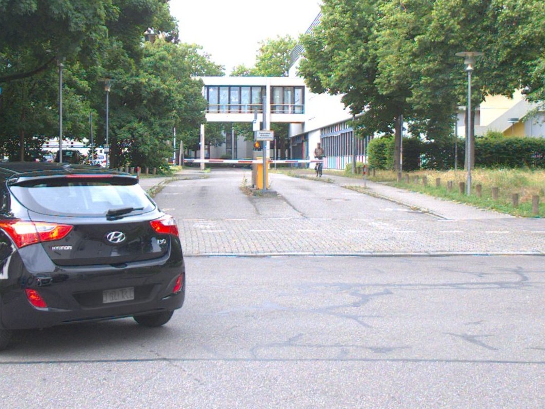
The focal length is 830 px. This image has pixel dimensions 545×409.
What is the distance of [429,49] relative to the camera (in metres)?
33.9

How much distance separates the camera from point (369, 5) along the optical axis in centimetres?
4069

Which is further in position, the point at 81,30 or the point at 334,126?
the point at 334,126

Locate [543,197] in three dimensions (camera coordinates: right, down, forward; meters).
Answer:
(7.45, -0.19, 23.46)

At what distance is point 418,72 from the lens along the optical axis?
34.3m

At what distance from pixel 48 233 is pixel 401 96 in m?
34.8

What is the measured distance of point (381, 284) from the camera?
1060 cm

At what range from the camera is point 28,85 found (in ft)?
124

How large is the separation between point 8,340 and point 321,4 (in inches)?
1544

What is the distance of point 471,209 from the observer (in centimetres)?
2236

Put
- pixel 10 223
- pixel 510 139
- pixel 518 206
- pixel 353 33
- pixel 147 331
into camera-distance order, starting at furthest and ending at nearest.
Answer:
pixel 510 139 > pixel 353 33 > pixel 518 206 > pixel 147 331 > pixel 10 223

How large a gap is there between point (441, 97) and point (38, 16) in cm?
1827

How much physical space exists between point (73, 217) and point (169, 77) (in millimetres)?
48804

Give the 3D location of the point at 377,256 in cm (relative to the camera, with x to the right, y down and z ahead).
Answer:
(175, 82, 1411)

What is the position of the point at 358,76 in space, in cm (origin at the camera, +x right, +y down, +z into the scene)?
(401, -568, 3897)

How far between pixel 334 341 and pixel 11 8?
14.8 meters

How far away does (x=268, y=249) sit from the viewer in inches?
580

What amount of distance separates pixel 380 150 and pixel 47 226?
45575 millimetres

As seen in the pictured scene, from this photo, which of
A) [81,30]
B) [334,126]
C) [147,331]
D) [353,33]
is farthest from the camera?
[334,126]

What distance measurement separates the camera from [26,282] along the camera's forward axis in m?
6.08

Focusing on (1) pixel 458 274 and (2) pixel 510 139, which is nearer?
(1) pixel 458 274

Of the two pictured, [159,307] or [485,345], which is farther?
[485,345]

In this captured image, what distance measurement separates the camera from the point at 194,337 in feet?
22.4
